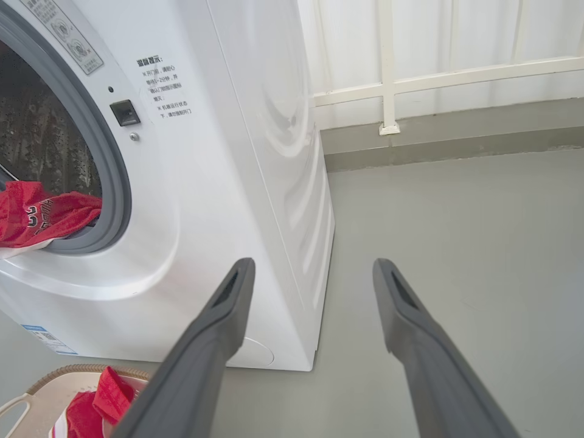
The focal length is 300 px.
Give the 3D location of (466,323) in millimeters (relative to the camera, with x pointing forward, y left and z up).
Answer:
(528, -318, -190)

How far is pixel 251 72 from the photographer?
0.32m

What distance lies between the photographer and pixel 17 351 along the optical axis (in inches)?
29.40

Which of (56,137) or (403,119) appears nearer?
(56,137)

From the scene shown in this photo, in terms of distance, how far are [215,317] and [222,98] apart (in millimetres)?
232

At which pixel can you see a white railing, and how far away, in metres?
(466,76), 0.956 metres

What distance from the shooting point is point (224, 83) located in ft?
0.87

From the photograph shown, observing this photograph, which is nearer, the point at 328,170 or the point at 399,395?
the point at 399,395

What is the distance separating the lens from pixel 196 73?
0.771 ft

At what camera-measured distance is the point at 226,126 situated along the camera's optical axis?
269 mm

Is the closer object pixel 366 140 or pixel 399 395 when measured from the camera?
pixel 399 395

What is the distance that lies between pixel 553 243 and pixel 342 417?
1.904 feet

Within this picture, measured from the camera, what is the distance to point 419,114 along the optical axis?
113.7 centimetres

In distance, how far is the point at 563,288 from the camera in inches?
20.93

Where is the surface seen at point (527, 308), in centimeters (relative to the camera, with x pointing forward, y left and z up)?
(51.9, -43.0, -16.4)

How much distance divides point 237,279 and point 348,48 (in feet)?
3.56

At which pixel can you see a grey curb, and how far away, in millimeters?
(493,134), 933 millimeters

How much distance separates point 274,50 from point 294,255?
28.2 centimetres

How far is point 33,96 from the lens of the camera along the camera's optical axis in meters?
0.55
